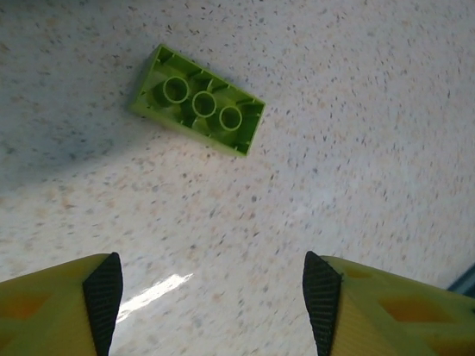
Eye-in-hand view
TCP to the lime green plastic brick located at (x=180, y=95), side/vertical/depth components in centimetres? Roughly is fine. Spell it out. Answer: left two centimetres, then up two centimetres, then forward nine centimetres
